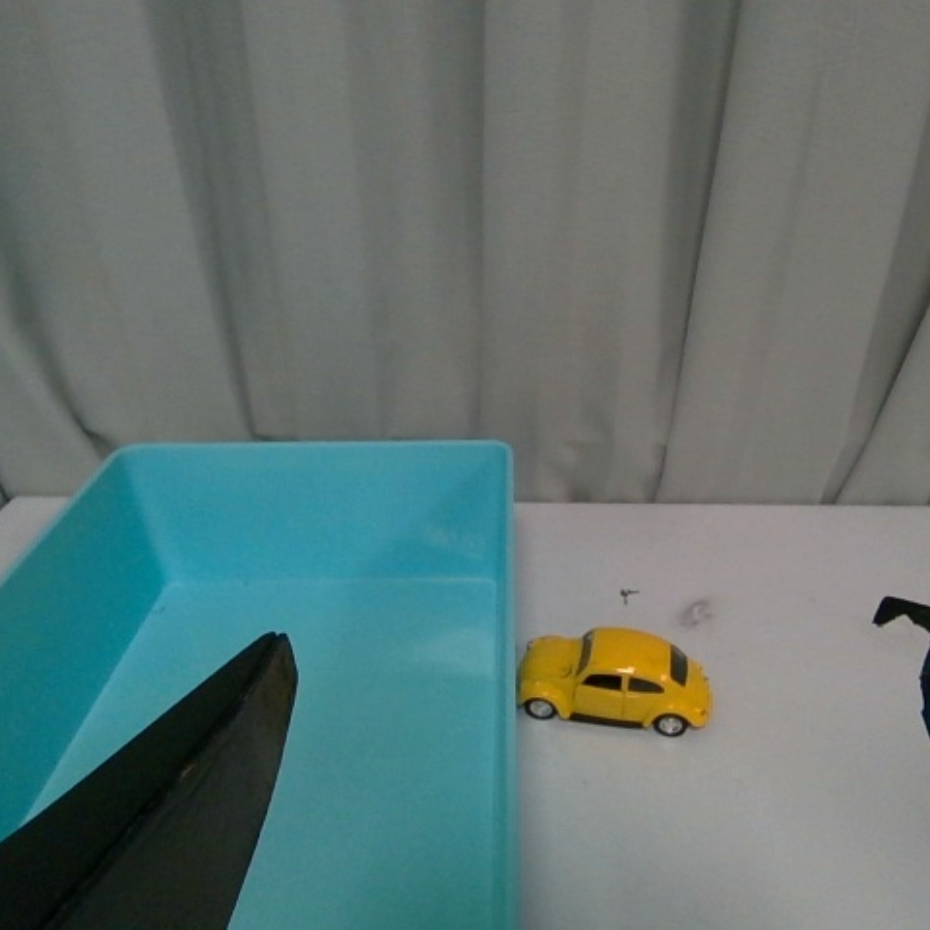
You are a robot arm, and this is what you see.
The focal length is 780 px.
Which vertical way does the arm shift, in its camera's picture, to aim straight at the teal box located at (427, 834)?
down
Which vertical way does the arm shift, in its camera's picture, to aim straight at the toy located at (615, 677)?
down
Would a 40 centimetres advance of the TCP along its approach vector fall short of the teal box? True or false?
False
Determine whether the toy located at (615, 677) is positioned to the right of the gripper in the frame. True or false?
True
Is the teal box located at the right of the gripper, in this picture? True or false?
False
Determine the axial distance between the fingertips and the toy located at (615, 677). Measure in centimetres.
22.0
